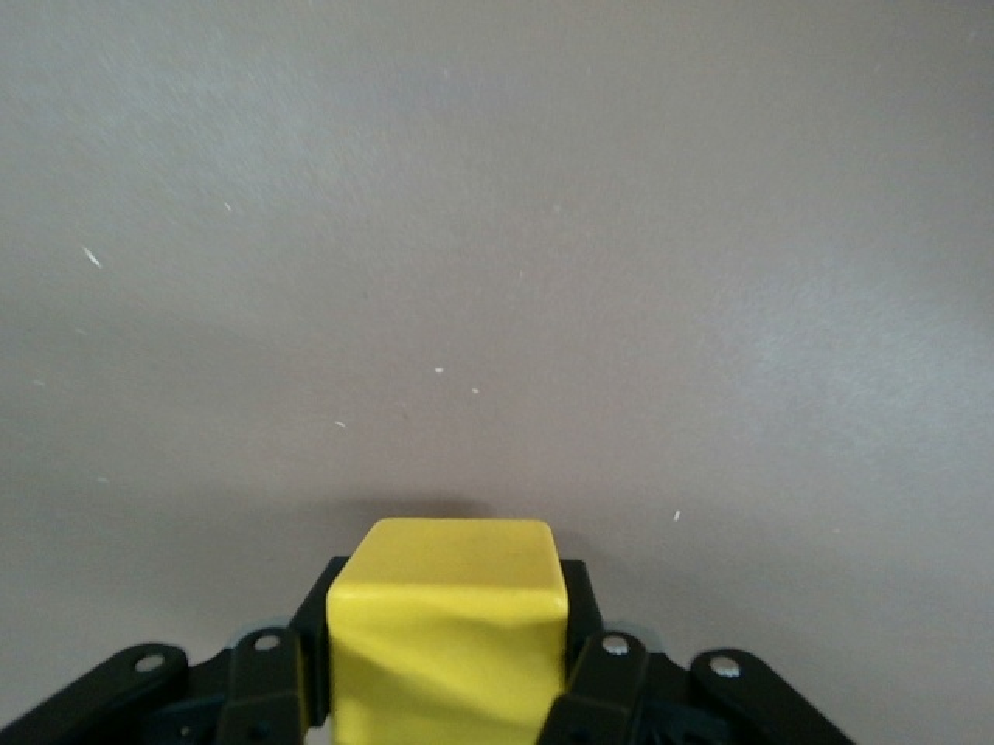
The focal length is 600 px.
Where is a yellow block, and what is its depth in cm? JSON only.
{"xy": [446, 609], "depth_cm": 12.2}
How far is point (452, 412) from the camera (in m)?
0.191
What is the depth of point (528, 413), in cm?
19.2
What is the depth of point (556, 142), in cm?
18.8
